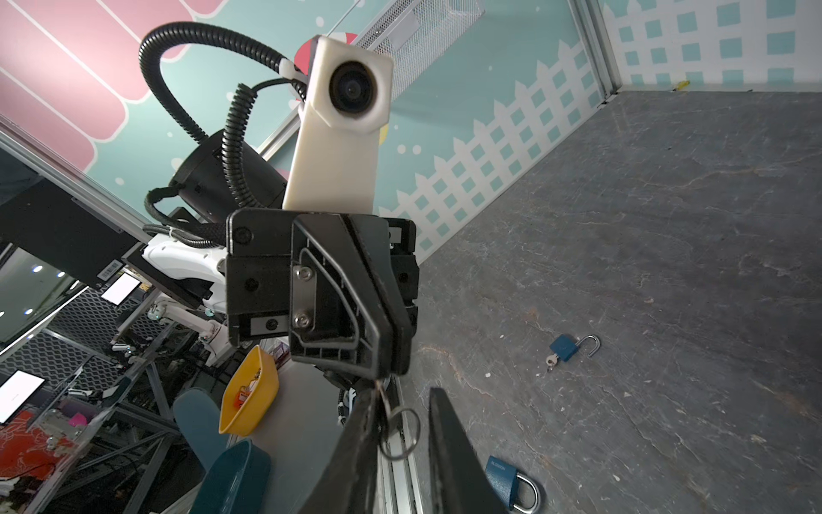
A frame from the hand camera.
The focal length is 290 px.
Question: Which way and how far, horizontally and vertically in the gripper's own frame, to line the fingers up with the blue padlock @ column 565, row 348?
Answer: Right: 21.1 centimeters / down: 18.9 centimeters.

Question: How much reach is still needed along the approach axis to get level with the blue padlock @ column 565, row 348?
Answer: Approximately 21.1 centimeters.

